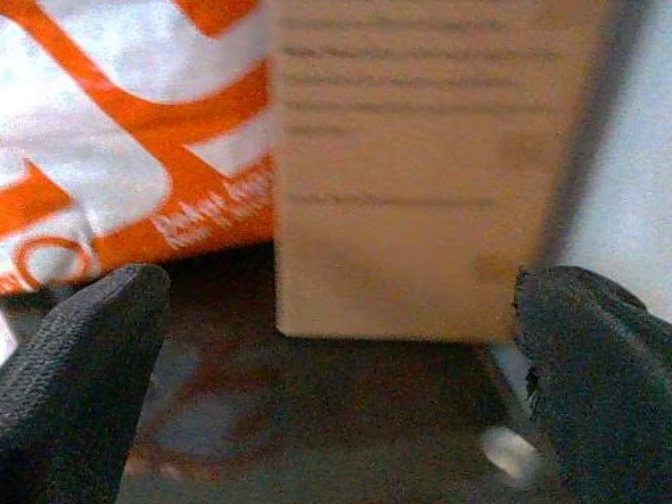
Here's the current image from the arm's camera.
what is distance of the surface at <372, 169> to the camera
33.4 cm
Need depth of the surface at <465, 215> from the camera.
35.4 cm
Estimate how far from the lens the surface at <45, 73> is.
33.3 cm
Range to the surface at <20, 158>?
36.1 cm
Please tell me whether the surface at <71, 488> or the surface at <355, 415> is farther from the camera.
the surface at <355, 415>
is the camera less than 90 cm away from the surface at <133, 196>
yep
